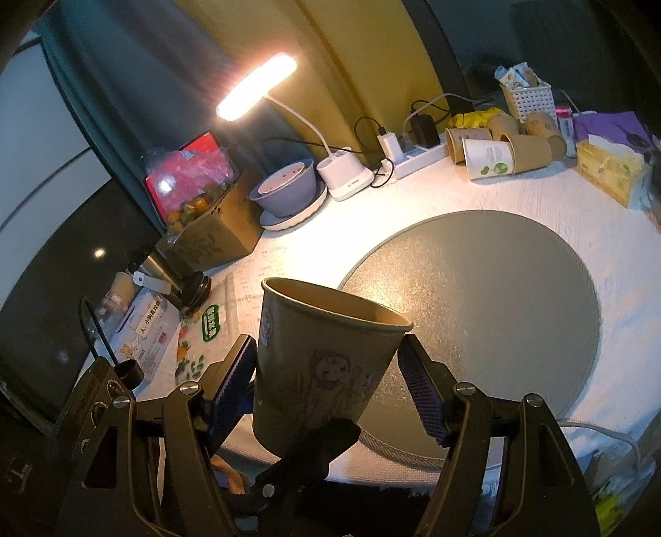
Straight-line distance, the plate at (298, 218) to the cardboard box at (211, 231) in mm?
Just about 191mm.
Which one's nearer, the table at (455, 193) or the cardboard box at (211, 231)?
That's the table.
Is it the case that the cup at (318, 368) is closer to the camera than the lit desk lamp at (256, 86)? True or false?
True
In this image, is the power strip at (417, 156) over 800mm away from the camera? True or false?
False
depth from camera for the plate at (298, 218)
Give it in mm.
The plate at (298, 218) sits about 521mm away.
I want to know how far the cup at (318, 368) is from pixel (424, 125). Give it in mm.
About 513mm.
